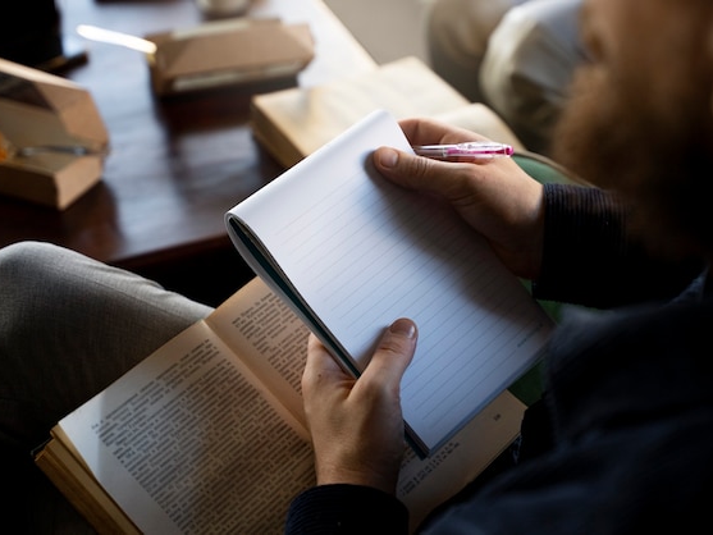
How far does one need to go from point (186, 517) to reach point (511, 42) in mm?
985

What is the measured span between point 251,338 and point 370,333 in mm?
129

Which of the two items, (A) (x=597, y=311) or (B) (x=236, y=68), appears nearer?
(A) (x=597, y=311)

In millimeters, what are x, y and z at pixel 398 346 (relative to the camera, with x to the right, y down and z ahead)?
(34, 62, 661)

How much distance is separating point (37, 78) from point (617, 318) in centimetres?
79

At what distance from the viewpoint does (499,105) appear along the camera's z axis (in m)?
1.46

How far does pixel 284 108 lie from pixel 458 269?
47 cm

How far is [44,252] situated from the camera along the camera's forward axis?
82 cm

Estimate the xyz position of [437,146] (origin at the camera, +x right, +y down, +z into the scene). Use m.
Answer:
(0.08, -0.12, 0.79)

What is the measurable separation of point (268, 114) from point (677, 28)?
0.72 meters

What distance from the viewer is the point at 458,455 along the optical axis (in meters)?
0.71

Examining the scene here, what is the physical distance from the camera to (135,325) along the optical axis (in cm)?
78

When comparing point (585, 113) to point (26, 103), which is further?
point (26, 103)

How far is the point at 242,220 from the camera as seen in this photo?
65cm

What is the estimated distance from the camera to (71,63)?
3.97 feet

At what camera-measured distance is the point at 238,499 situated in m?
0.69

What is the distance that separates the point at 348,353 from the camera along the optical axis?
0.66 m

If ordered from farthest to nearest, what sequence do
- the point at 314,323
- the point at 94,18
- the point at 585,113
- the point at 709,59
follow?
1. the point at 94,18
2. the point at 314,323
3. the point at 585,113
4. the point at 709,59

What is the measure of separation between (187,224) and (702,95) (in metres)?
0.68

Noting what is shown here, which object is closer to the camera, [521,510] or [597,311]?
[521,510]

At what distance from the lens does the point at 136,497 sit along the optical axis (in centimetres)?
67

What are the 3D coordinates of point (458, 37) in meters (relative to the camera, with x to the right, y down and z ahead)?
(0.19, -0.43, 1.57)

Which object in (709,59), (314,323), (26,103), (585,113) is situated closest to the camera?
(709,59)
